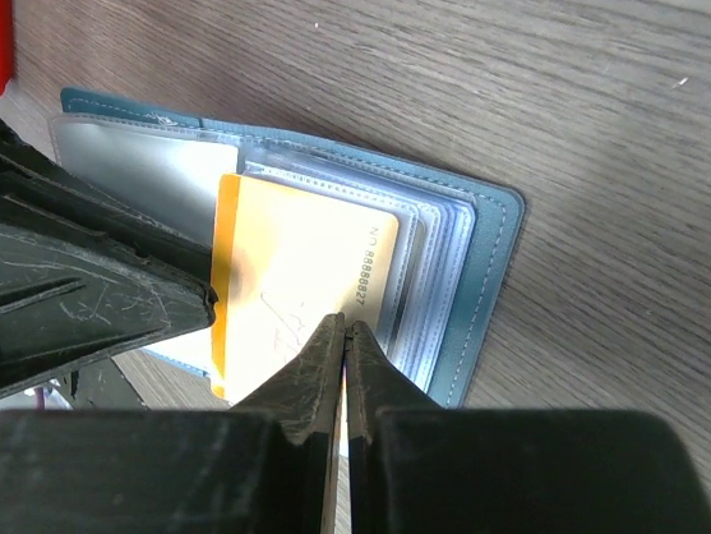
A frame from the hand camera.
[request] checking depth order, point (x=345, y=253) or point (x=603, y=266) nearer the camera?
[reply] It's point (x=603, y=266).
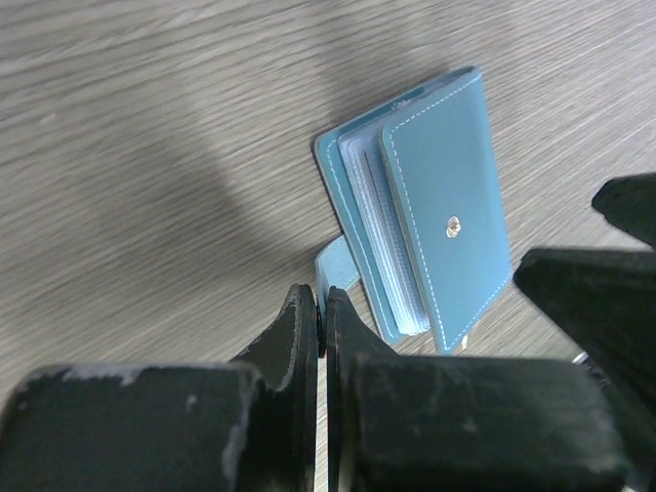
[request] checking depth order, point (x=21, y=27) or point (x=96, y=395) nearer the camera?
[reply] It's point (x=96, y=395).
